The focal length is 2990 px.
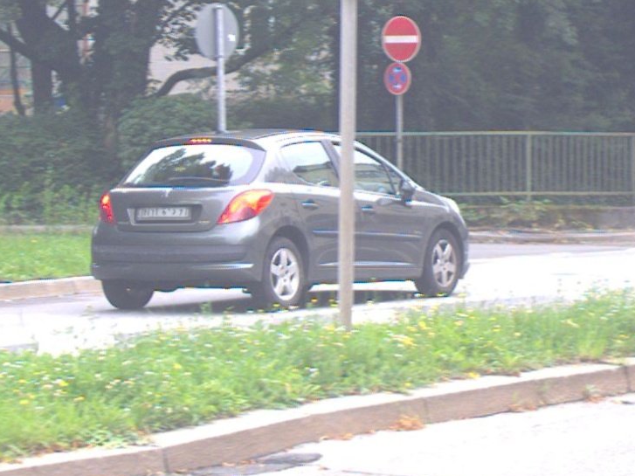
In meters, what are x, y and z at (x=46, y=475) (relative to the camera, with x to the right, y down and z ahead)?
(-1.07, 0.93, 11.78)

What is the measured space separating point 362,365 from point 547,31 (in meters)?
35.2

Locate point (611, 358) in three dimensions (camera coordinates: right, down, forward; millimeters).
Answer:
(1602, 653, 16433)

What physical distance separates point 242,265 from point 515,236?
16.3 metres

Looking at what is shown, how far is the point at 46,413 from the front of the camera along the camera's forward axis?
12371 millimetres

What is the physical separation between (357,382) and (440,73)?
3220cm

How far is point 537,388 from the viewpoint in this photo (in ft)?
50.4

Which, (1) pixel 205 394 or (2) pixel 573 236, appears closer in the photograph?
(1) pixel 205 394

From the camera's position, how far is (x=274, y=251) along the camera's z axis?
933 inches

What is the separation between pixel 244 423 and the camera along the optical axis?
13.4 meters

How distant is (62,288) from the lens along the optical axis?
27.0 meters

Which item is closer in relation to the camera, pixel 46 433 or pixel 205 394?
pixel 46 433

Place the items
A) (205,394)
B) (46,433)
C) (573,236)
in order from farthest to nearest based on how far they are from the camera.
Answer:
(573,236) > (205,394) > (46,433)

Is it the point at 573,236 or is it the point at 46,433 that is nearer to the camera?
the point at 46,433

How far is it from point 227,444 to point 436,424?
165 centimetres

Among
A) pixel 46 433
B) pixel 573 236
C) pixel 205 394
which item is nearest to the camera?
pixel 46 433

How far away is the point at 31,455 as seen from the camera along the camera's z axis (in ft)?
39.4

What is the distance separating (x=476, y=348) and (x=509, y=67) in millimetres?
35224

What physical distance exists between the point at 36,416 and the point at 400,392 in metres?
2.65

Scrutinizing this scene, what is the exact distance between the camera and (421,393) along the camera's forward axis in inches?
579

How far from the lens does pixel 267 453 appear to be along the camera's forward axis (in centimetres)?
1305

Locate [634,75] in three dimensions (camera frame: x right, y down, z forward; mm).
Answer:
(5351, -2718, 50657)

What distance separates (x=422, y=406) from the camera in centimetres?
1438
